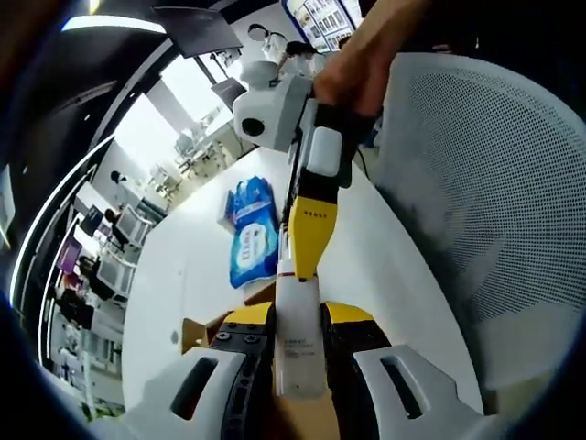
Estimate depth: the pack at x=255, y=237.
0.396 metres
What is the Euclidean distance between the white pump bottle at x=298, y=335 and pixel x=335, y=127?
0.138 metres
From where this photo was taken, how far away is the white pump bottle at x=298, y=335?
0.092 metres
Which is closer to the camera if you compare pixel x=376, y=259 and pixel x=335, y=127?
Pixel x=335, y=127
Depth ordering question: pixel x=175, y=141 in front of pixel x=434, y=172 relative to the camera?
No
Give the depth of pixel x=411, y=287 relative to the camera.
0.232 metres
